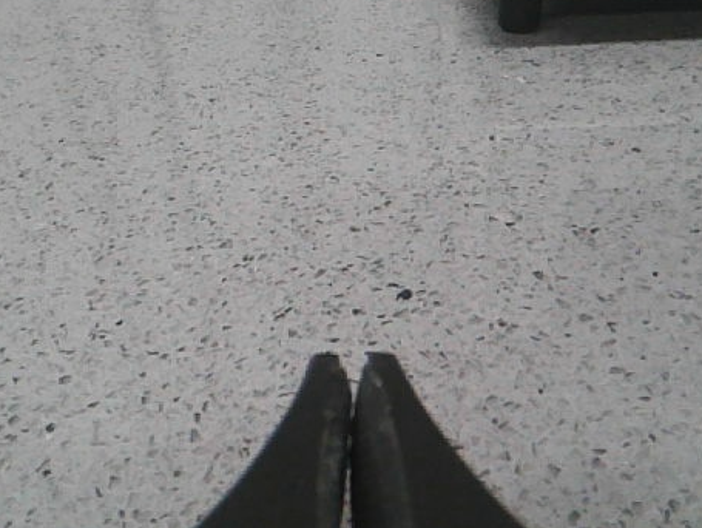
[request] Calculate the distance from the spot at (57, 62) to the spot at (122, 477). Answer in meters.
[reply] 0.227 m
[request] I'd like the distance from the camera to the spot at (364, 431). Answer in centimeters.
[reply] 9.2 cm
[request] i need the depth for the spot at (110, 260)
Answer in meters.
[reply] 0.220 m
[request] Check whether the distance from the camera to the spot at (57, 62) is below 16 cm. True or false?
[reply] False
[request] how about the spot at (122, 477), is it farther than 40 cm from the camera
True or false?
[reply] False
